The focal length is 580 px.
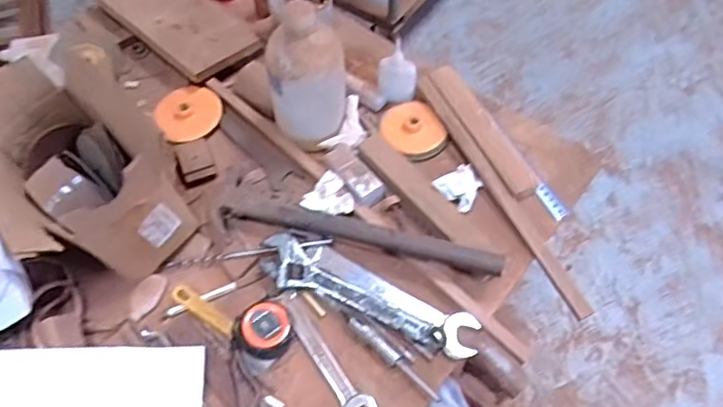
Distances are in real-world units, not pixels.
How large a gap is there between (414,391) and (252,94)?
0.46m

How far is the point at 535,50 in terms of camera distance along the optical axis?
1.81 meters

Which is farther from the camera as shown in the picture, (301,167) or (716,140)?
(716,140)

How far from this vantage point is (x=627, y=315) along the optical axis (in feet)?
4.54

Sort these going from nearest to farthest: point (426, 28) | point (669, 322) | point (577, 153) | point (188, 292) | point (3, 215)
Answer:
point (3, 215), point (188, 292), point (577, 153), point (669, 322), point (426, 28)

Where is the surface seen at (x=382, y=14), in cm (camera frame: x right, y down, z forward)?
(6.3, -55.2, 169.2)

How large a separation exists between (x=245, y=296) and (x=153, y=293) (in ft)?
0.36

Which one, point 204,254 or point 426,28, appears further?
point 426,28

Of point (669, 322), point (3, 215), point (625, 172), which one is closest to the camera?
point (3, 215)

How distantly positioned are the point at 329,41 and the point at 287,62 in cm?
5.4

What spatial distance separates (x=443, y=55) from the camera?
6.026 feet

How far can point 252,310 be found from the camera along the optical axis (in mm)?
630

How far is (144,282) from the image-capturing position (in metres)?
0.69

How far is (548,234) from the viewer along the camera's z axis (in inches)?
28.19

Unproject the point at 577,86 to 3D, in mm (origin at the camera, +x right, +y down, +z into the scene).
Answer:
(623, -337, 1667)

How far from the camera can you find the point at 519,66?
1792mm

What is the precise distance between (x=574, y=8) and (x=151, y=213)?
175.2cm

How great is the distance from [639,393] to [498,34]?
1.13m

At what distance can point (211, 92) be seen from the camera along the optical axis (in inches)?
32.50

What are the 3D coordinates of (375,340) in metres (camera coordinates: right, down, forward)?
(0.016, 0.152, 0.642)

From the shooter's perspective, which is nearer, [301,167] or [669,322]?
[301,167]

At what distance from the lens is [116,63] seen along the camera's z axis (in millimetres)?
862

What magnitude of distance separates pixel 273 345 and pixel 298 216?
15.6cm
